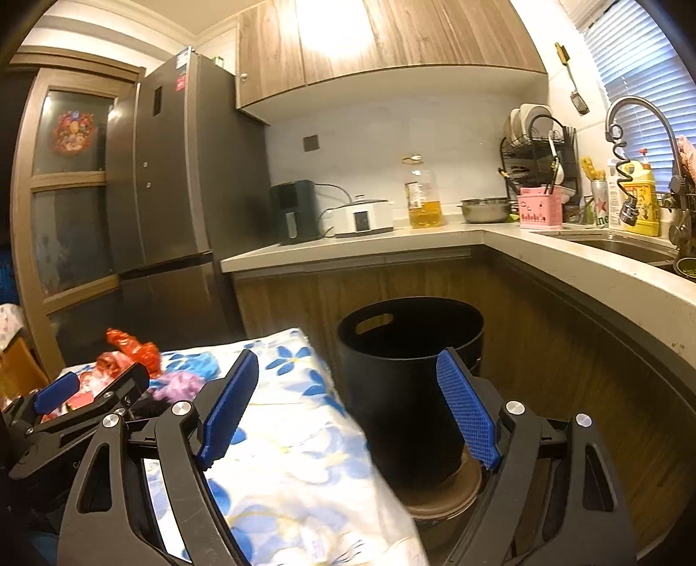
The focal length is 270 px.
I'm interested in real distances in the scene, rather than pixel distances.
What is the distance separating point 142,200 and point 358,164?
1092 mm

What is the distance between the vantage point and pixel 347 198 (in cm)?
138.6

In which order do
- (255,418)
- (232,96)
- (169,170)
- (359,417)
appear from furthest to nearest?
(232,96) > (169,170) > (359,417) > (255,418)

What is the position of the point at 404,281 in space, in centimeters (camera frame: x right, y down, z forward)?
(19.5, -1.4, 89.3)

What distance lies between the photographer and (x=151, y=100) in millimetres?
745

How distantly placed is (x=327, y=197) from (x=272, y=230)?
0.359 meters

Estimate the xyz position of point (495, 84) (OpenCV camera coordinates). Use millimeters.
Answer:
(769, -1034, 932)

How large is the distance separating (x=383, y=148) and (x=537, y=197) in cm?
89.1

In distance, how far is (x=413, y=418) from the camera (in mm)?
307

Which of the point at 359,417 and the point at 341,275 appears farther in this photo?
the point at 341,275

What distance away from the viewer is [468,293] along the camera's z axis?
2.812ft

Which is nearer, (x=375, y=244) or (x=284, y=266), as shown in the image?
(x=375, y=244)

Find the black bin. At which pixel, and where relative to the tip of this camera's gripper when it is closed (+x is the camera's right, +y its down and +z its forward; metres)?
[409,348], offset (0.119, 0.085, 0.367)

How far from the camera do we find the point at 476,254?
0.821m

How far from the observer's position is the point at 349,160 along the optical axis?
1348 mm

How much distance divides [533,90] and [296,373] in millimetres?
1656

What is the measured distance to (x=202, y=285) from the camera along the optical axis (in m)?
0.914

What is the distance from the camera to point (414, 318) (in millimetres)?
491
